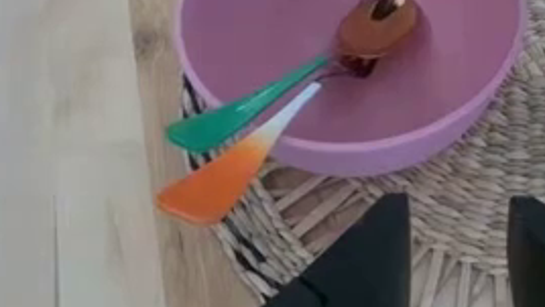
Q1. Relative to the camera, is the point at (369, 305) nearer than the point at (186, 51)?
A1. yes

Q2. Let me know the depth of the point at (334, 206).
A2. 12.1 inches

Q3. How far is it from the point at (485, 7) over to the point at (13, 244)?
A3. 9.5 inches

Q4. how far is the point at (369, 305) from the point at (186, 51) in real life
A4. 8.7 inches

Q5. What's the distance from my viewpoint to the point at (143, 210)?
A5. 12.9 inches

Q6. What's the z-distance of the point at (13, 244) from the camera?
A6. 13.0 inches

